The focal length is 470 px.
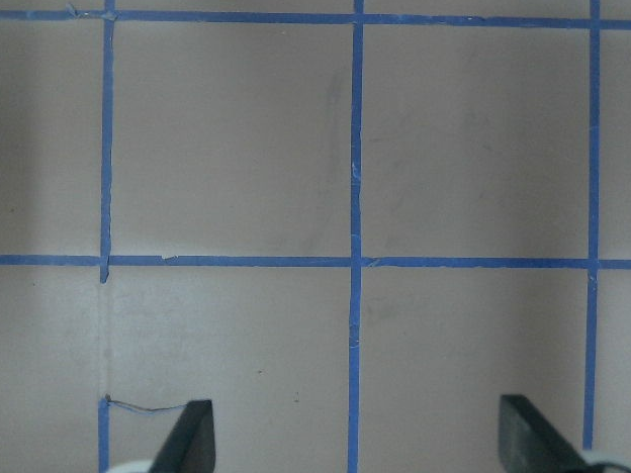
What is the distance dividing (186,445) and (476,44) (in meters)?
0.46

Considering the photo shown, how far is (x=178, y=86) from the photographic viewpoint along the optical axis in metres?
0.46

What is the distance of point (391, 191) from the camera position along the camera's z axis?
0.46 metres

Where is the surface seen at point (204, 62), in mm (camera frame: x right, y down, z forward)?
(-108, -171, 458)

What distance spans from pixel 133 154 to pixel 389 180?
0.829ft

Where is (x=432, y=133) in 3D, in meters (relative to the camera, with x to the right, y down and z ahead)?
(0.116, -0.102, 0.462)

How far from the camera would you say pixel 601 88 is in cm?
46.1

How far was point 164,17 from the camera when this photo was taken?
0.46 meters

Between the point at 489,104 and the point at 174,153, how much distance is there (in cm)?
31.5

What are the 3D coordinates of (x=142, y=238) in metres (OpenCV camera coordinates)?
(-0.170, 0.001, 0.462)

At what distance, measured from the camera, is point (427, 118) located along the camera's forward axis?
46.1cm

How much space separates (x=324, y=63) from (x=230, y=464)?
409 mm

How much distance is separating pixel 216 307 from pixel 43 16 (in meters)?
0.33

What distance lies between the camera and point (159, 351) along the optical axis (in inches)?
18.28

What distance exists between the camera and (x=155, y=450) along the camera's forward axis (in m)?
0.47

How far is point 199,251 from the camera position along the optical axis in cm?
46.3

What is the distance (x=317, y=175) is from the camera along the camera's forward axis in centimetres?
46.2

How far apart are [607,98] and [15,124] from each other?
1.921ft
